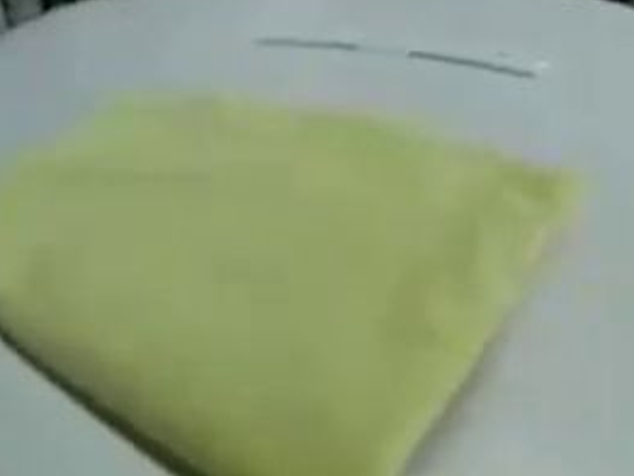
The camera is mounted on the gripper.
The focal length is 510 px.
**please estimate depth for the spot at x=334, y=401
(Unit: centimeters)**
13.5 cm

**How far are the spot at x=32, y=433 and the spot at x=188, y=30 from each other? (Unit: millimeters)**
603 mm

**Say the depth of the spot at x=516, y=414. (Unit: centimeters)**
13.8 cm

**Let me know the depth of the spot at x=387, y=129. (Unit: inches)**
11.0 in

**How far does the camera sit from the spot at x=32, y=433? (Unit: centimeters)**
15.3 cm

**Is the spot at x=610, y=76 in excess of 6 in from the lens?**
yes

